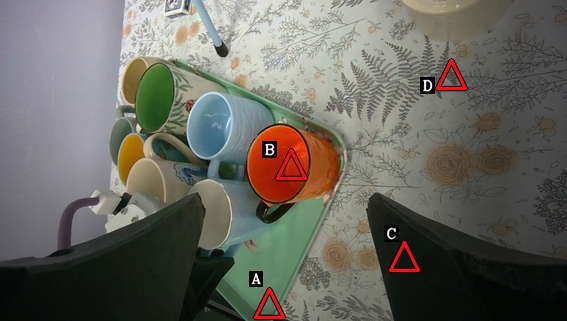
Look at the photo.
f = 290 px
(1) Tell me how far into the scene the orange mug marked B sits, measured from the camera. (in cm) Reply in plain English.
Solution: The orange mug marked B sits about 39.9 cm away.
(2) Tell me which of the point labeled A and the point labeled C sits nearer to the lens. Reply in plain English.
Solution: The closer one is the point labeled C.
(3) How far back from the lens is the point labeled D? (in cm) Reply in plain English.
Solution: Around 30.8 cm.
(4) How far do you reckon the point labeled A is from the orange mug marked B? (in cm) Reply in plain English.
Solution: Close to 20.9 cm.
